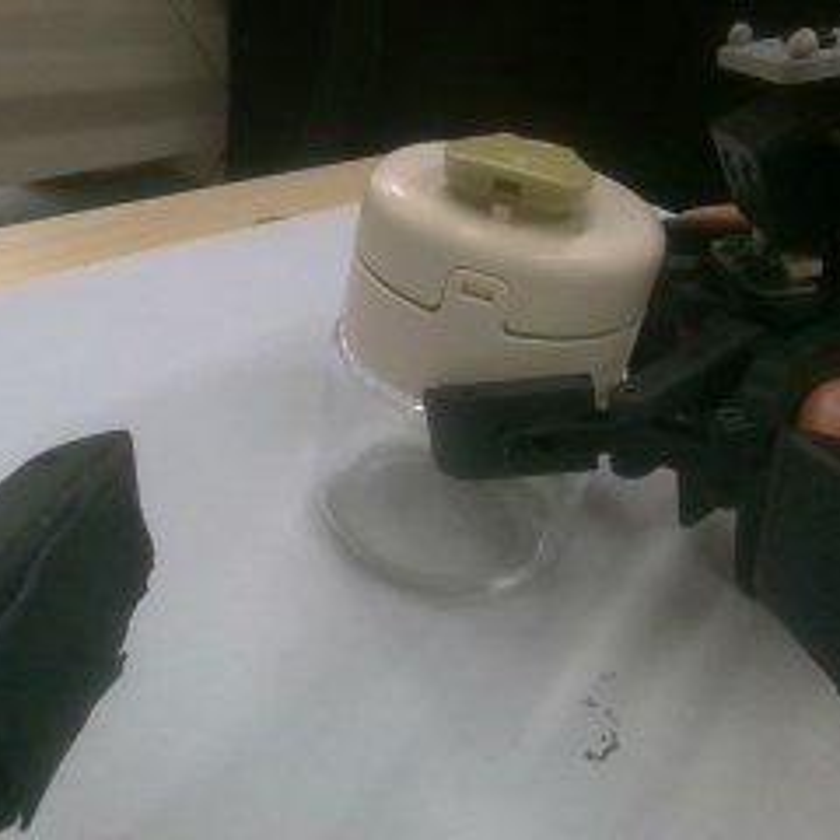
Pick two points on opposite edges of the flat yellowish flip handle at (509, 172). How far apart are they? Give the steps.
Physical size ≈ 3.1 cm
Edge pixels: (446, 158), (586, 189)
Size in the image = √((586 − 446)² + (189 − 158)²) = 143 px
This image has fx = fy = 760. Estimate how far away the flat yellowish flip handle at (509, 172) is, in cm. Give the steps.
Distance = focal length × physical size ÷ size in the image = 760 × 3.1 ÷ 143 = 16.5 cm
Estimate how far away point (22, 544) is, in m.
0.069
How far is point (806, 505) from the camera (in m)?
0.086
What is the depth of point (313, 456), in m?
0.275
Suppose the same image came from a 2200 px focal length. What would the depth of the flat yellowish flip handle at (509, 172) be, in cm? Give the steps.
Distance = focal length × physical size ÷ size in the image = 2200 × 3.1 ÷ 143 = 47.7 cm
